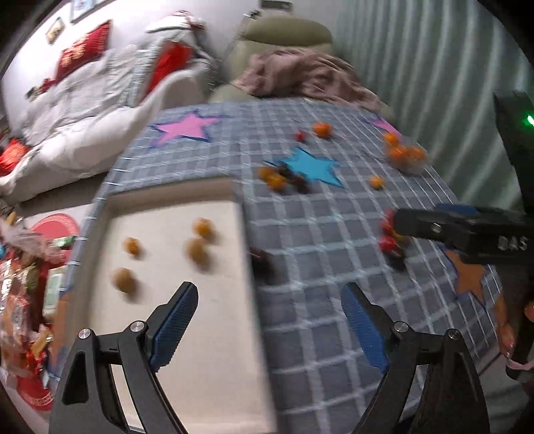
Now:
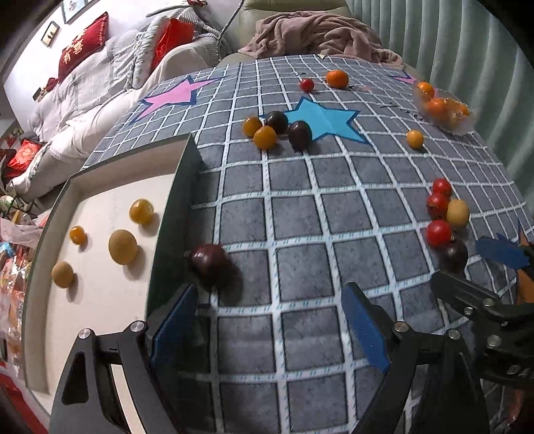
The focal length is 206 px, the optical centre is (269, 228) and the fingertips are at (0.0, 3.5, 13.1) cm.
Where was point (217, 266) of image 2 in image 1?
[263, 262]
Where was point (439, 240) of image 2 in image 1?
[388, 248]
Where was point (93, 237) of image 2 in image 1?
[148, 246]
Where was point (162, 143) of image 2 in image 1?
[212, 179]
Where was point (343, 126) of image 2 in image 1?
[327, 173]
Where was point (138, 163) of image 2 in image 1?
[185, 191]
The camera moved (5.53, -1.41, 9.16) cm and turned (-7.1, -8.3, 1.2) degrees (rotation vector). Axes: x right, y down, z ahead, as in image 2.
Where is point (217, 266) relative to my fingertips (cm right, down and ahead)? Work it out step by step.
Same point in image 1: (263, 262)
Lens distortion: small
Corrected for the turn = (263, 262) rotated by (7.1, 8.3, -1.2) degrees = (293, 236)
Shift in x = 293 - 217 = 76 px
Pixels from centre = 293 - 269 = 24 px
Depth = (focal length × move right - pixels from centre × move ahead) / shift = (206 × 5.53 - 24 × 9.16) / 76 = (1139.18 - 219.84) / 76 = 919.34 / 76 = 12.1 cm
Right of the camera ≈ -3.2 cm
Down from the camera ≈ 2.3 cm
From the fingertips = (right, down, depth) - fingertips = (-3.2, 2.3, 12.1) - (0.0, 3.5, 13.1) = (-3.2, -1.2, -1.0) cm
Would closing now pinch that exact spot? maybe
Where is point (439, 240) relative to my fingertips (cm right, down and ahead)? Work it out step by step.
Same point in image 1: (388, 248)
Lens distortion: too large to triangulate
Depth ≈ 11.2 cm
Right of the camera ≈ 12.4 cm
Down from the camera ≈ 0.9 cm
From the fingertips = (right, down, depth) - fingertips = (12.4, 0.9, 11.2) - (0.0, 3.5, 13.1) = (12.4, -2.6, -1.9) cm
Would closing now pinch that exact spot? no
